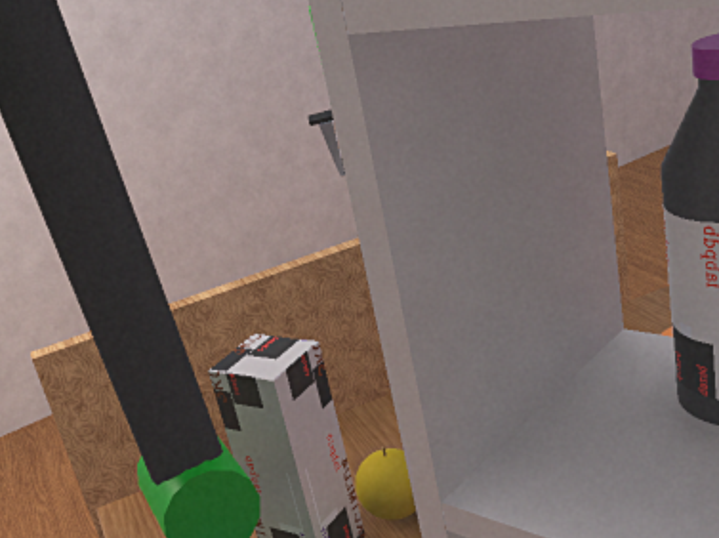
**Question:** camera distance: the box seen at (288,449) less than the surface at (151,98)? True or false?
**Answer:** true

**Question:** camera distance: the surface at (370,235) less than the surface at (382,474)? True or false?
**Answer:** true

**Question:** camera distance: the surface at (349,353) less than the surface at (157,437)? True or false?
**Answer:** false

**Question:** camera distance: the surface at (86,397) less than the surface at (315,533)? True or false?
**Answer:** false

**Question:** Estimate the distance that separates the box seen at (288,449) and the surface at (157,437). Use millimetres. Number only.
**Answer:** 136

